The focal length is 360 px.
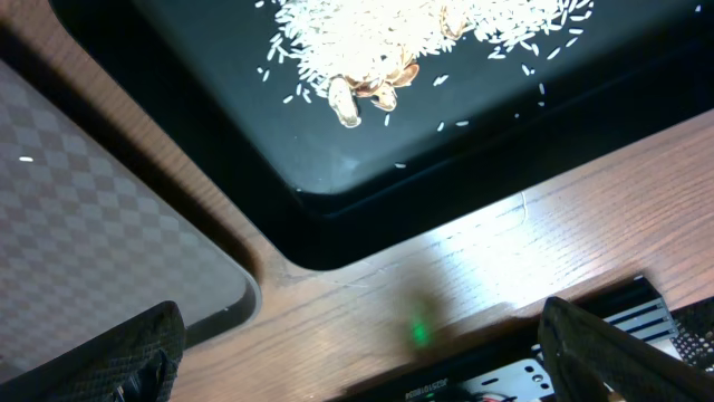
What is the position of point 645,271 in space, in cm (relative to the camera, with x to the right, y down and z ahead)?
(22.3, 5.5, 27.4)

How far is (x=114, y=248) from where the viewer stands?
0.26 metres

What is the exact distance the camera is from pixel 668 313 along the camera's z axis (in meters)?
0.27

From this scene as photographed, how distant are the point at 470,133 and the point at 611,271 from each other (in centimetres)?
17.4

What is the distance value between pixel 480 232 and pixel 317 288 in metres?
0.13

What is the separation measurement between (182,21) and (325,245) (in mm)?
140

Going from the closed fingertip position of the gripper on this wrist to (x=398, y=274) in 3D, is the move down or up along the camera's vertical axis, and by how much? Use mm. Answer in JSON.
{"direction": "down", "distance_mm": 22}

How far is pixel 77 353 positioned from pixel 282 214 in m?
0.15

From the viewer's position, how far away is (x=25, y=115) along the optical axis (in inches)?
7.85

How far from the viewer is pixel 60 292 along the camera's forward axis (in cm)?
28.6

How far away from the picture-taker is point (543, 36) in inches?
6.87

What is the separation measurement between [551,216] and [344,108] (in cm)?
15.7

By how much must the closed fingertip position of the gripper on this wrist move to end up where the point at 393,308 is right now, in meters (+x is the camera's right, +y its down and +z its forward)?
(0.033, 0.055, 0.205)

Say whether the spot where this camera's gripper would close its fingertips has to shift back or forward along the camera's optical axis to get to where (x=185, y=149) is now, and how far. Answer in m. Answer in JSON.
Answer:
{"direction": "forward", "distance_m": 0.074}

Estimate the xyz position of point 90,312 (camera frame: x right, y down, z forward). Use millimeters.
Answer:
(-220, 94, 301)

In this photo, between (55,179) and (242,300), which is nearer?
(55,179)

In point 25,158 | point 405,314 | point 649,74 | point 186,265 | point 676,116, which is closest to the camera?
point 676,116

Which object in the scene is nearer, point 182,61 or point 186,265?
point 182,61

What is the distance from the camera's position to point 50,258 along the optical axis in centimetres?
26.4

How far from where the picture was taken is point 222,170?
18.5cm

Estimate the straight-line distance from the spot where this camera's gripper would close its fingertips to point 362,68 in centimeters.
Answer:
13.0

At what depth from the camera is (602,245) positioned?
257 mm

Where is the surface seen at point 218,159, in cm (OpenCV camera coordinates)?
(-7.0, -2.1, 18.6)

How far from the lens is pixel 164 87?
0.559ft

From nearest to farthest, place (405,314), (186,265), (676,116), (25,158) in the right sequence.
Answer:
(676,116), (25,158), (186,265), (405,314)

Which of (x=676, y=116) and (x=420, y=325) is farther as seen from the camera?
(x=420, y=325)

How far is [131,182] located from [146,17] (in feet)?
0.33
